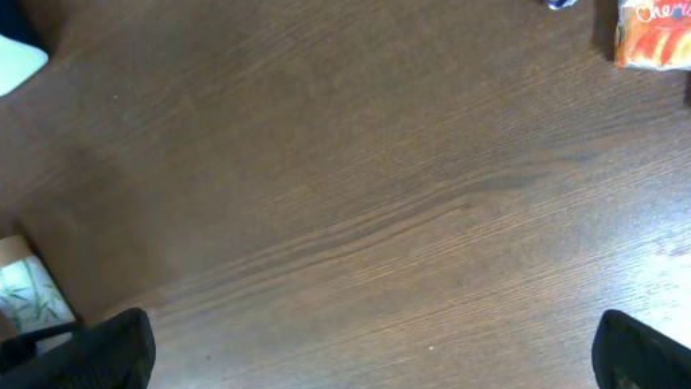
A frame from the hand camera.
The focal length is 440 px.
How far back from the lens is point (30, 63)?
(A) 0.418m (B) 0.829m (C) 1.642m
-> A
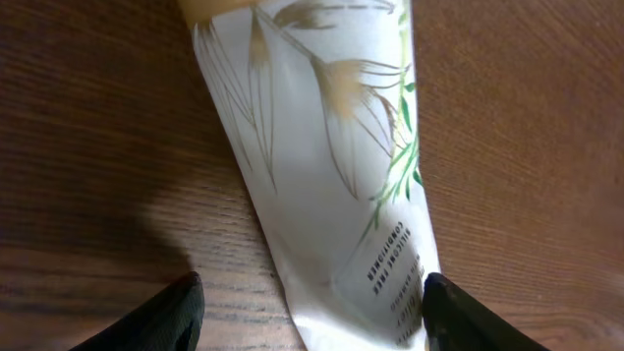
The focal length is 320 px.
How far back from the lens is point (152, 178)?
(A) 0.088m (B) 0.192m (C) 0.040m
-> A
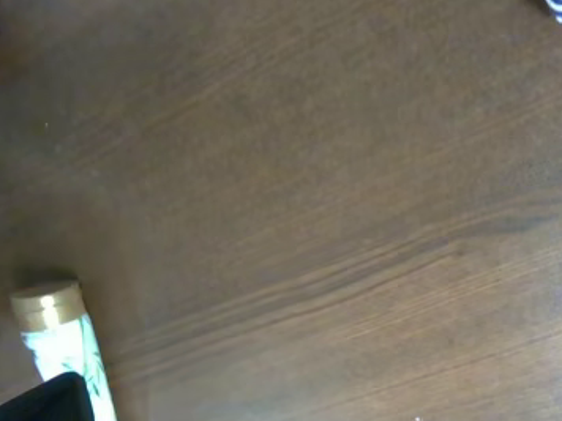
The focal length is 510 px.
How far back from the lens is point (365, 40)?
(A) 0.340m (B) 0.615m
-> A
